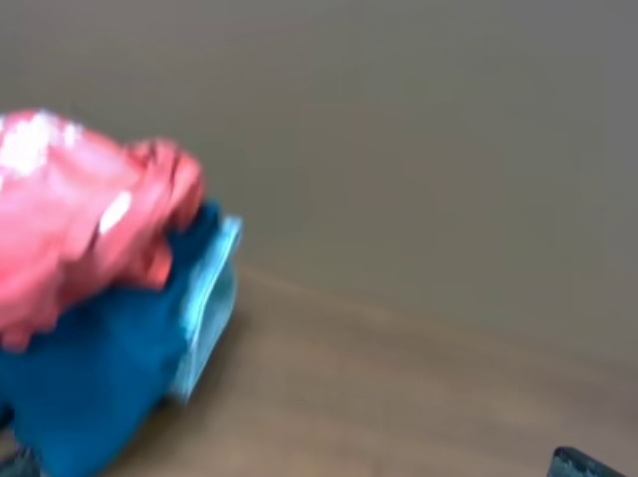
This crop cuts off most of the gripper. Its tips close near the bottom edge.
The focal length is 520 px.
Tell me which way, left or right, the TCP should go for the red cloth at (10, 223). Left
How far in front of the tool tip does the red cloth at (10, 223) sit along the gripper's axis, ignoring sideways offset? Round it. 8 in
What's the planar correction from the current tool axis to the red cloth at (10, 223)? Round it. Left 6 in, down 1 in
